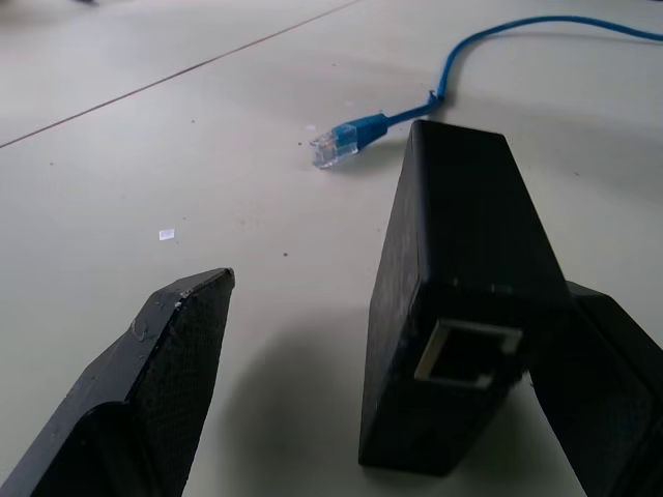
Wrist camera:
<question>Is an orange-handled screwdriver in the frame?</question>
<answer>no</answer>
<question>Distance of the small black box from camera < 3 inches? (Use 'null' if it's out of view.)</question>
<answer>yes</answer>
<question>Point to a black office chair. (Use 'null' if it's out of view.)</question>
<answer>null</answer>
